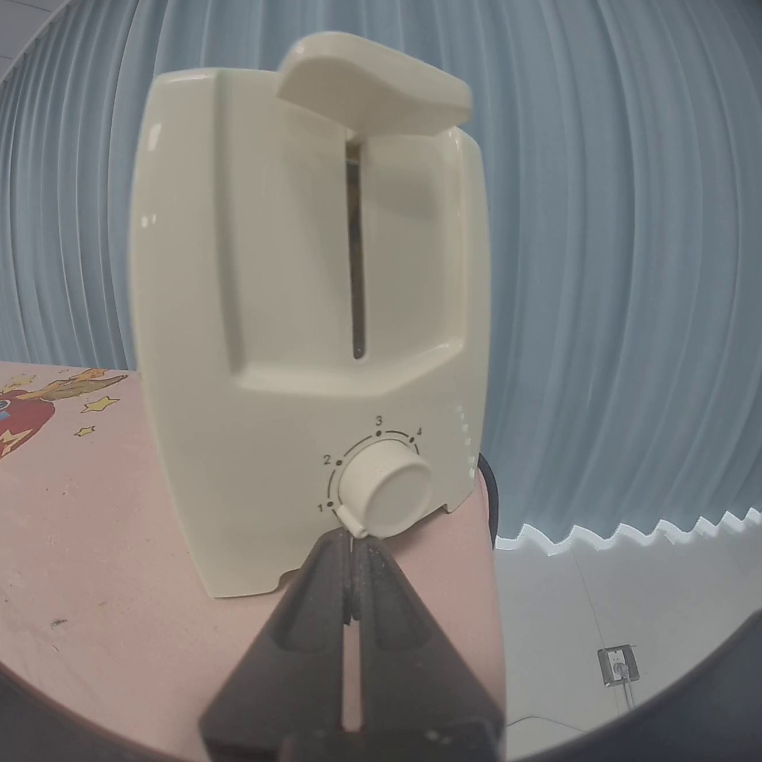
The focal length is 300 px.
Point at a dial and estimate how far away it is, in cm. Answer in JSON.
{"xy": [383, 488], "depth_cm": 8.4}
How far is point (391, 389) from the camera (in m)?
0.09
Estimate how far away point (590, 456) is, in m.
0.72
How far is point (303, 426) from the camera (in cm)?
8.0
